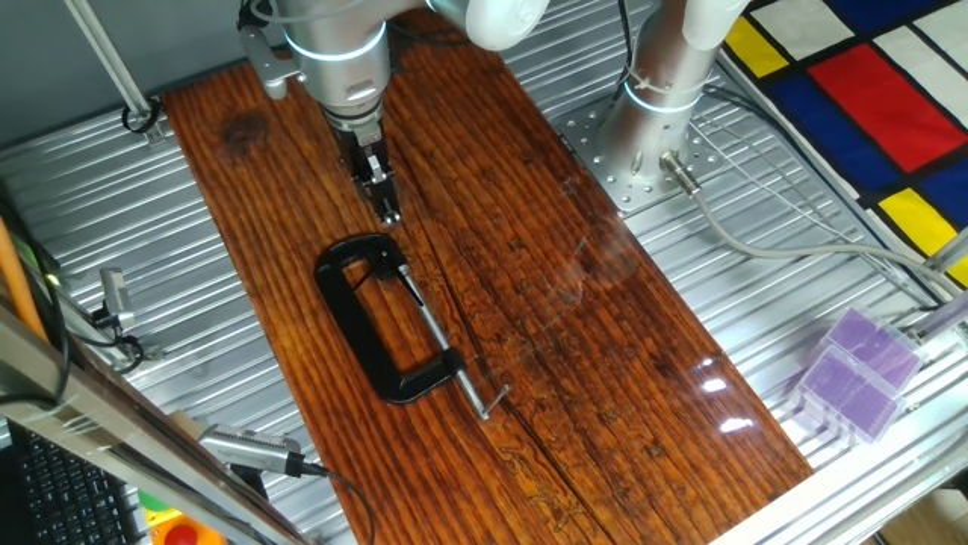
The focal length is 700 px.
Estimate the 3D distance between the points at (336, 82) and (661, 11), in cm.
48.9
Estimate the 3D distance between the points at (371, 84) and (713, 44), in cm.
51.8
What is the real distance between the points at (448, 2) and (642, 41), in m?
0.472
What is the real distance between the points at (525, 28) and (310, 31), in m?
0.202
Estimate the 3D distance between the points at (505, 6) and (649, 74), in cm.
47.8
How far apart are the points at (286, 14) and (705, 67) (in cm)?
63.2
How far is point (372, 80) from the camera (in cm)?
73.1
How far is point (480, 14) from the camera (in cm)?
61.8
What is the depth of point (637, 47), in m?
1.033
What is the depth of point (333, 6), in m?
0.628
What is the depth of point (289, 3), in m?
0.631
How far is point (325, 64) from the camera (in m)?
0.701
